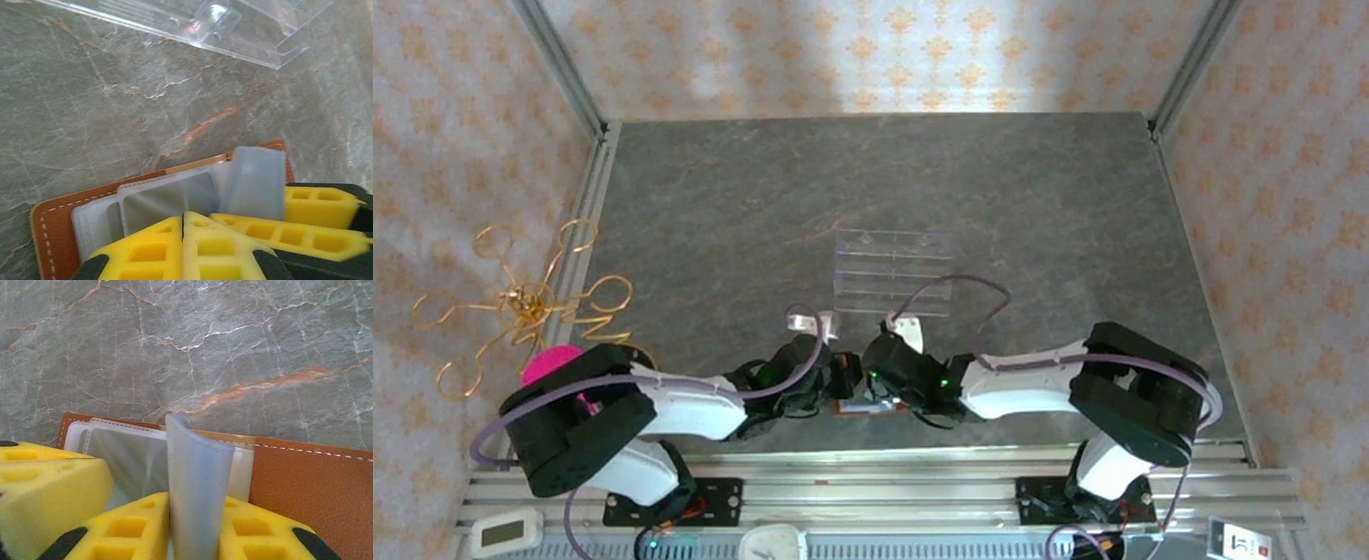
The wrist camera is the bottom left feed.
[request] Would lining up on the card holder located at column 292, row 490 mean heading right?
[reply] Yes.
